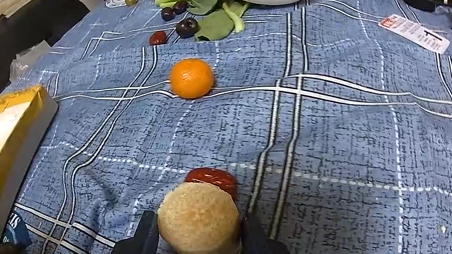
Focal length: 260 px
Q1. For a time-of-flight sensor at the lens, would the loose orange at column 192, row 78 or the pale round fruit at column 198, row 228 return its echo later? Answer the pale round fruit at column 198, row 228 or the loose orange at column 192, row 78.
A1. the loose orange

Q2. Suppose a depth sensor's output is colored so far things are bright and near things are dark. Which of the pale round fruit at column 198, row 228 or the loose orange at column 192, row 78 shows up brighter?
A2. the loose orange

